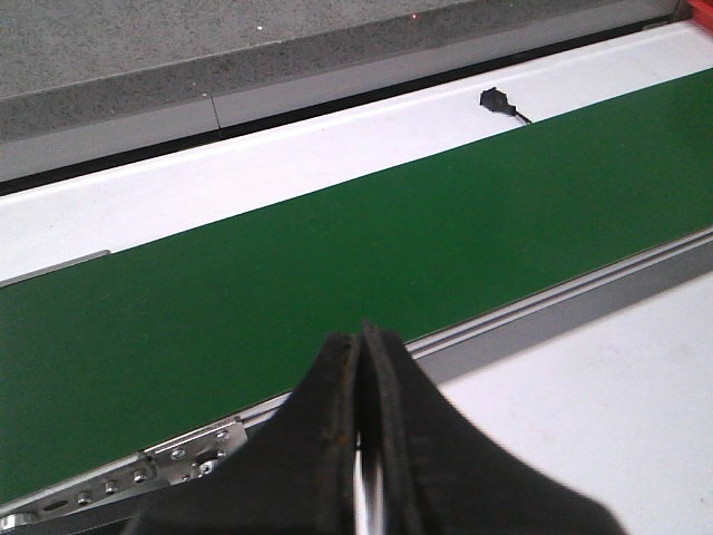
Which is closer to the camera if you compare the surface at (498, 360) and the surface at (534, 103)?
surface at (498, 360)
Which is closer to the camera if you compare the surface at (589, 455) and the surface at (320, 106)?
surface at (589, 455)
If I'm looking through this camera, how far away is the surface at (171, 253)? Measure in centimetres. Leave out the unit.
38.2
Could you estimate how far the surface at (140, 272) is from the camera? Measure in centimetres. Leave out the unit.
37.2
